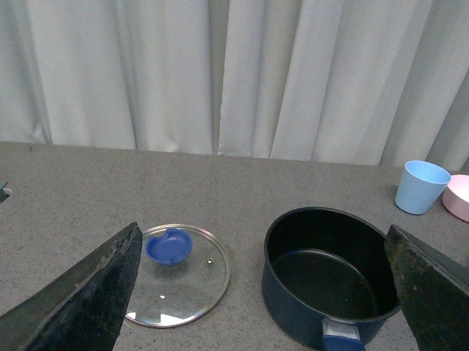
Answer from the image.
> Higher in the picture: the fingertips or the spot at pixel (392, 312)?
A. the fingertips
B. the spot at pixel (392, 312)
A
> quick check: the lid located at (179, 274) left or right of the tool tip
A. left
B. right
A
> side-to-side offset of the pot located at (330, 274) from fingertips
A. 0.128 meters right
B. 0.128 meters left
A
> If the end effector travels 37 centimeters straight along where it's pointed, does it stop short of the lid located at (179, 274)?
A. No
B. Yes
A
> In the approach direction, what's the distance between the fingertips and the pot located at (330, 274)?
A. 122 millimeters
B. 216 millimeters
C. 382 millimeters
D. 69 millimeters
B
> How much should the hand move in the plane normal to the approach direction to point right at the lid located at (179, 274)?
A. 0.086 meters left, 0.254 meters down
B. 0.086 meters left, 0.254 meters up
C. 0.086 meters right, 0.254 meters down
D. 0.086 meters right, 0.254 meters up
A
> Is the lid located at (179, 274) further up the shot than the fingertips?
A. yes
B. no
B
